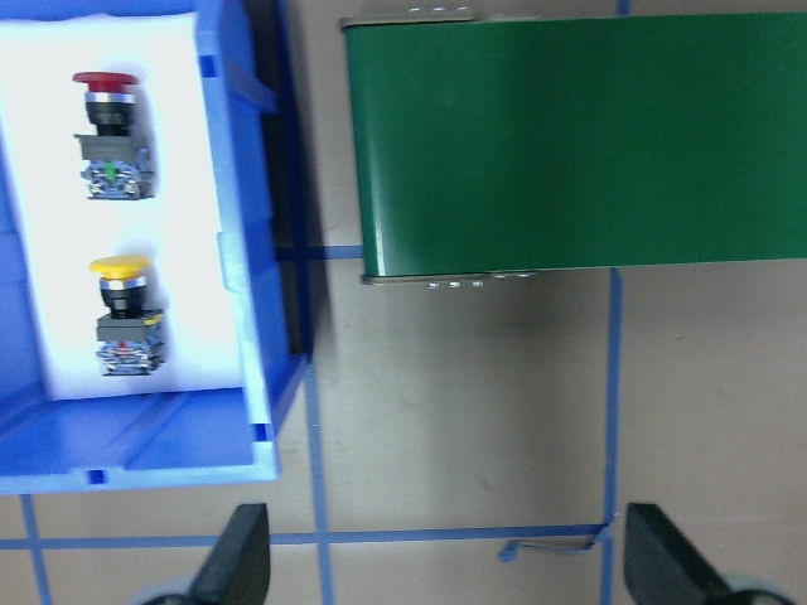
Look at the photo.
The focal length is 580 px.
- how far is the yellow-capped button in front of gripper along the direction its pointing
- roughly 9.6 in
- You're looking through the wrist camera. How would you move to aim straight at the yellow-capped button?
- left by 8.4 in and up by 2.2 in
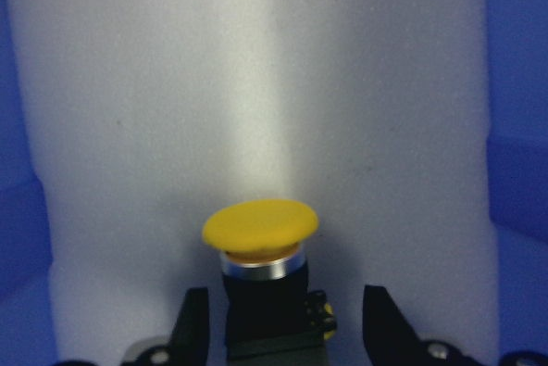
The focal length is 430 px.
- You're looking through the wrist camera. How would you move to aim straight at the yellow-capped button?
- left by 0.4 in and up by 1.5 in
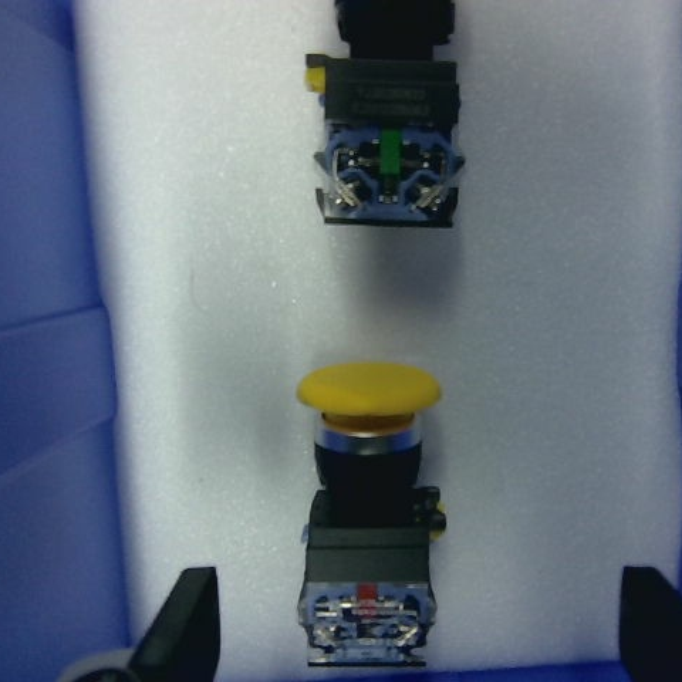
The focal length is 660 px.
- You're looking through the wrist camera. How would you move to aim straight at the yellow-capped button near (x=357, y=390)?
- left by 0.7 in and up by 1.7 in
